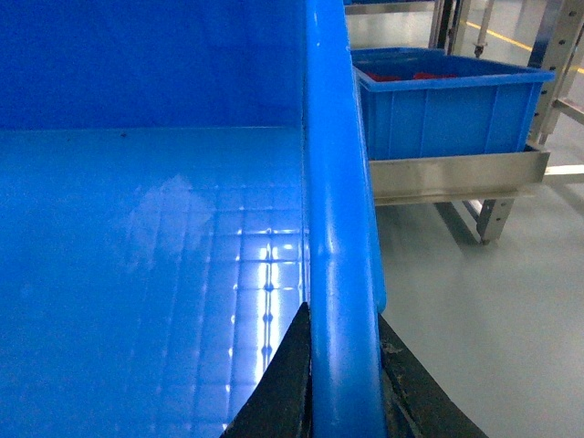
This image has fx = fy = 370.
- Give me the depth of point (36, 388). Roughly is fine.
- Approx. 0.22 m
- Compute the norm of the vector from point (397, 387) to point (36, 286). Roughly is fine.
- Approx. 0.27 m
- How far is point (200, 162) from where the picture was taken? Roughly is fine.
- Approx. 0.30 m
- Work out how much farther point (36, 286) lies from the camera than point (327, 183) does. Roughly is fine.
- Approx. 0.15 m
